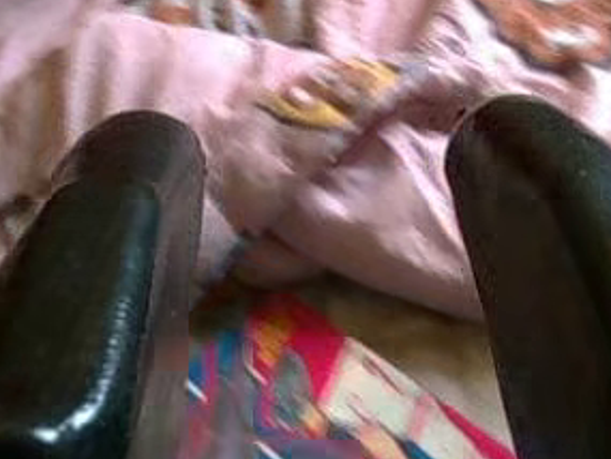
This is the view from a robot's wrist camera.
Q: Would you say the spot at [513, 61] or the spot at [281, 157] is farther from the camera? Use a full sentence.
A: Of the spot at [513, 61] and the spot at [281, 157], the more distant from the viewpoint is the spot at [513, 61].
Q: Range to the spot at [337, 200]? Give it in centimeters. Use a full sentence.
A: The estimated depth of the spot at [337, 200] from the camera is 43.3 centimeters.
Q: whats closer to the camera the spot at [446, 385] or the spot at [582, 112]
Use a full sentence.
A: Of the spot at [446, 385] and the spot at [582, 112], the one in front from the camera's view is the spot at [446, 385].
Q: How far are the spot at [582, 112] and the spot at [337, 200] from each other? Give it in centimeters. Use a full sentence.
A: As the crow flies, the spot at [582, 112] to the spot at [337, 200] is 20.9 centimeters.
